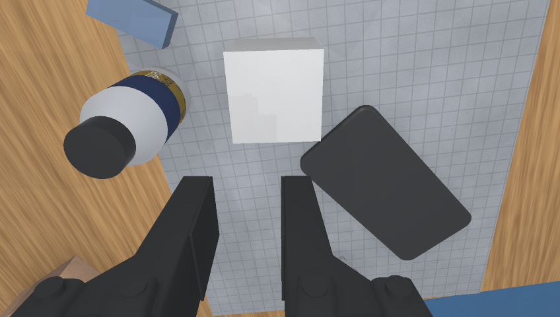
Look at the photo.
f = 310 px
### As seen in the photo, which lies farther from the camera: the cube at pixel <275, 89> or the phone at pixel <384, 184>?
the phone

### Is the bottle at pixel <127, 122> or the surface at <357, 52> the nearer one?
the bottle at pixel <127, 122>

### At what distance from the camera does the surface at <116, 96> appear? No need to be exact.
17cm

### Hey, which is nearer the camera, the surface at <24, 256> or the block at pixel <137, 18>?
the block at pixel <137, 18>

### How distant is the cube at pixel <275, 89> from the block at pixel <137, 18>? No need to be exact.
10cm

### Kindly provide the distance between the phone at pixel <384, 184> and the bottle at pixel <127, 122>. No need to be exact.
20cm

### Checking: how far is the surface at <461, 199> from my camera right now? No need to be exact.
29cm

